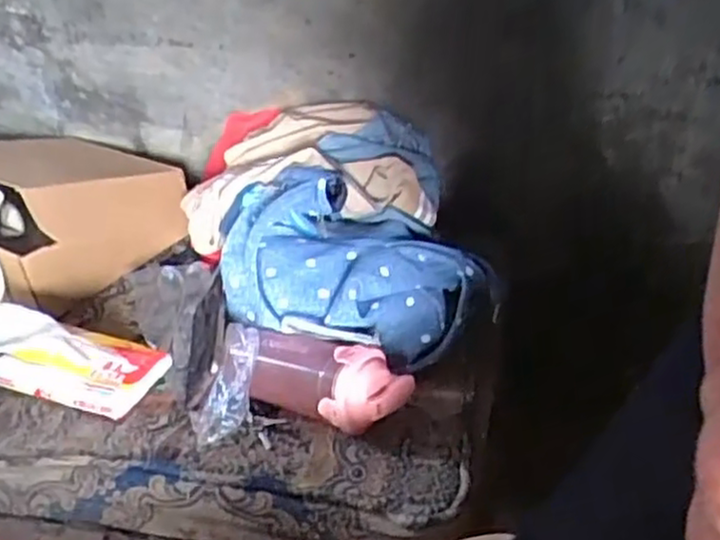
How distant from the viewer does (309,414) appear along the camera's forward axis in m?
0.724

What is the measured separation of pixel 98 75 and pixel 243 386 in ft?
1.811

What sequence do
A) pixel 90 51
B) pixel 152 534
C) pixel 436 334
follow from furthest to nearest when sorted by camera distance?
pixel 90 51 → pixel 436 334 → pixel 152 534

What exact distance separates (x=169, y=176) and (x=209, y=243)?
14.1cm

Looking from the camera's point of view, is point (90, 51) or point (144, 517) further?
point (90, 51)

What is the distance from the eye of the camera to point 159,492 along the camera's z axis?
0.680 meters

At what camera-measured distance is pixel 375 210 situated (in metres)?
0.857

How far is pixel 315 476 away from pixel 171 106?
0.598m

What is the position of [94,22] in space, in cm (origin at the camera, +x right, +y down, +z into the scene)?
(-35.0, -32.7, 94.6)

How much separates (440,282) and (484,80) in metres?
0.337

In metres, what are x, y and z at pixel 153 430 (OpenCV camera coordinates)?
(-0.213, 0.165, 0.739)

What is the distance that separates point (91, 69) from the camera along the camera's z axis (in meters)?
1.008

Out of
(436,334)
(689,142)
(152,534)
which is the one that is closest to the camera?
(152,534)

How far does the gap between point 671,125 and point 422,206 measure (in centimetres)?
31.5

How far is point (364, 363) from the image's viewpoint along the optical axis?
685mm

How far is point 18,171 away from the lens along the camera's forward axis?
901 millimetres

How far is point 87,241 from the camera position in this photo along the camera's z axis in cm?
86.4

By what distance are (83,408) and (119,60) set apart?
0.491 metres

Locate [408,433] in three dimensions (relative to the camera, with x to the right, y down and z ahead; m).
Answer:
(0.048, 0.160, 0.709)

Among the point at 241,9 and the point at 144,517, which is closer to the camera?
the point at 144,517

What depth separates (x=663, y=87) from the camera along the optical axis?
0.862 metres

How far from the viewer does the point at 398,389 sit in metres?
0.688

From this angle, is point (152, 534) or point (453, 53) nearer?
point (152, 534)
